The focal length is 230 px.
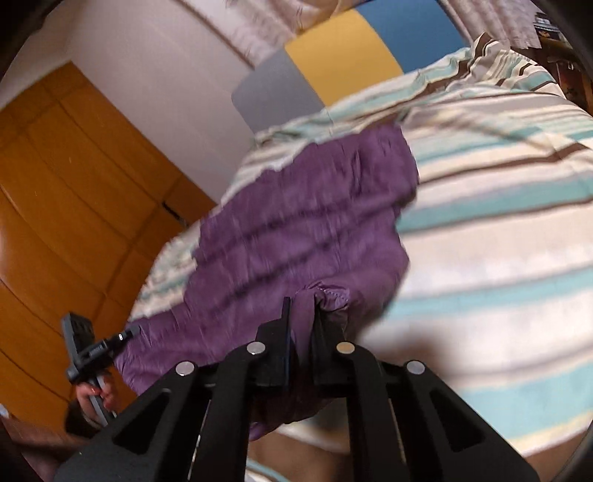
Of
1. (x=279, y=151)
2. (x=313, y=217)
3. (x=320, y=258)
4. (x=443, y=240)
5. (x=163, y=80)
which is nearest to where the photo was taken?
(x=443, y=240)

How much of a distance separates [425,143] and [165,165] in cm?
194.0

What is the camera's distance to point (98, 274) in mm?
1075

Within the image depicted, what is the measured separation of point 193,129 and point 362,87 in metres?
1.250

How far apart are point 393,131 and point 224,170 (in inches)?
63.28

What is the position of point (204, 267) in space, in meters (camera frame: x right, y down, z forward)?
(-0.181, 0.035, 0.431)

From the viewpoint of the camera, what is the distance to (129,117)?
4.404 feet

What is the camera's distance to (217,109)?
1.264m

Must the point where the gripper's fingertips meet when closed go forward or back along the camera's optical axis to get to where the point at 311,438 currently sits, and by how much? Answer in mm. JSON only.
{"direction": "forward", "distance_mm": 34}

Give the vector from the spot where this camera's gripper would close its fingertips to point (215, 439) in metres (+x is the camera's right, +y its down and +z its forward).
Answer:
(-0.021, 0.011, -0.088)

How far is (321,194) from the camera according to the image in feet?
1.096

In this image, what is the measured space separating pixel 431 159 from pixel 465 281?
0.675 ft

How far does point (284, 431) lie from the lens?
183 millimetres

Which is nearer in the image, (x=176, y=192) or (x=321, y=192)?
(x=321, y=192)

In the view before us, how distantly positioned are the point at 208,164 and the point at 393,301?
1.815 metres

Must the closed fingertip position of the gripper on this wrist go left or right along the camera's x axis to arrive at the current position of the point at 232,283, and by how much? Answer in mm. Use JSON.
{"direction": "left", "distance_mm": 91}

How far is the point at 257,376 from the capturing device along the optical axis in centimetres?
7.0

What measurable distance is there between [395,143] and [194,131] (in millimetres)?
1610

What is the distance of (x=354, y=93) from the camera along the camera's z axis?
0.775 metres

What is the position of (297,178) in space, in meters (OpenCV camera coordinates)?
(0.004, -0.136, 0.428)

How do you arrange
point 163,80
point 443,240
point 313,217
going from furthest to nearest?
point 163,80
point 313,217
point 443,240

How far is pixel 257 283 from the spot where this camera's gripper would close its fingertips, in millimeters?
173

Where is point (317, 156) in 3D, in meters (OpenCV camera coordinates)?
(0.044, -0.189, 0.438)

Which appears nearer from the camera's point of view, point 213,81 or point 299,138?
point 299,138

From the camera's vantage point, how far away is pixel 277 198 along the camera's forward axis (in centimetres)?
42.6

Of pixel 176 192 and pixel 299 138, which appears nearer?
pixel 299 138

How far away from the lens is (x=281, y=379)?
0.069 m
